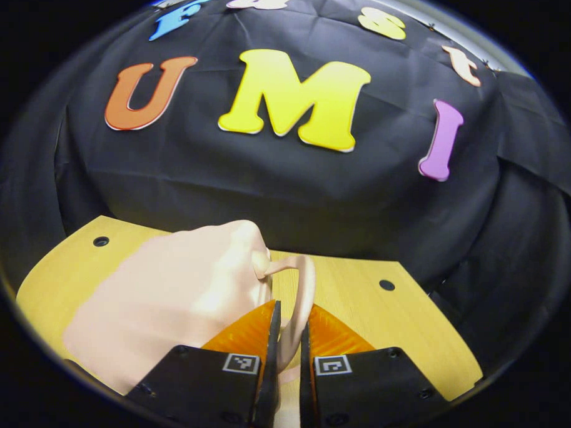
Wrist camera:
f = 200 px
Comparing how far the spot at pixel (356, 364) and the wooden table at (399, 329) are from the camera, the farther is the wooden table at (399, 329).
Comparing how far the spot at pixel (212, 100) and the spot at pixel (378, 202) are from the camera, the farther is the spot at pixel (378, 202).
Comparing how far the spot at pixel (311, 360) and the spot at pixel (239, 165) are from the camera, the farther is the spot at pixel (239, 165).
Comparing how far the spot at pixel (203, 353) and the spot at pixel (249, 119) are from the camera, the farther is the spot at pixel (249, 119).
